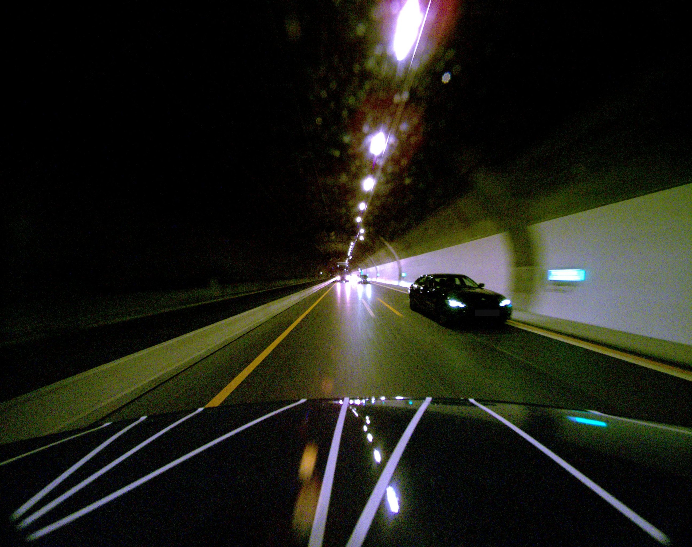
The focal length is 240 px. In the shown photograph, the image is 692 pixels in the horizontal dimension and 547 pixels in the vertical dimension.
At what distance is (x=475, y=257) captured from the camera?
12.2m

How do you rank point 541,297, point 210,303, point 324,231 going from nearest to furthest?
point 541,297 → point 210,303 → point 324,231

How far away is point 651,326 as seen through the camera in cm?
511

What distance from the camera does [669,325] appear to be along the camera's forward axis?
15.9ft

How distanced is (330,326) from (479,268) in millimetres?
8470

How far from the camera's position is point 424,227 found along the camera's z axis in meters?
16.5

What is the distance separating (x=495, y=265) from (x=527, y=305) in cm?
258

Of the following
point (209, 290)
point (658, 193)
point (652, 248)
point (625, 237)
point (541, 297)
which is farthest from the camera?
point (209, 290)

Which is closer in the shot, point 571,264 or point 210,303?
point 571,264

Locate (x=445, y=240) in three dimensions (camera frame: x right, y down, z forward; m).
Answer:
(5.99, -2.16, 14.80)

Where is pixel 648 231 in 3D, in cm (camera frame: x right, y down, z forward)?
(642, -95, 518)

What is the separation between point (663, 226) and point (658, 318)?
1.88 meters

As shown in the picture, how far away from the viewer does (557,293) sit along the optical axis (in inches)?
296

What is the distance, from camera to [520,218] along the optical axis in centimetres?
848

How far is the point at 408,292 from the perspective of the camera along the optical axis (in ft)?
33.0

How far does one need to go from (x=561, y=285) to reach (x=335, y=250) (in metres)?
63.5

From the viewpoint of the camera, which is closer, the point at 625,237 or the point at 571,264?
the point at 625,237

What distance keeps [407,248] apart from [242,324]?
1935 cm

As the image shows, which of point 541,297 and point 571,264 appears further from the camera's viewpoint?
point 541,297

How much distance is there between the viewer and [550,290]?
25.3 feet

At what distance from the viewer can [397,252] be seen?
27.8m

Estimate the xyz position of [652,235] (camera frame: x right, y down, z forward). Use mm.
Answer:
(6435, -856, 5132)

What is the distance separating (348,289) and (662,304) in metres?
20.6
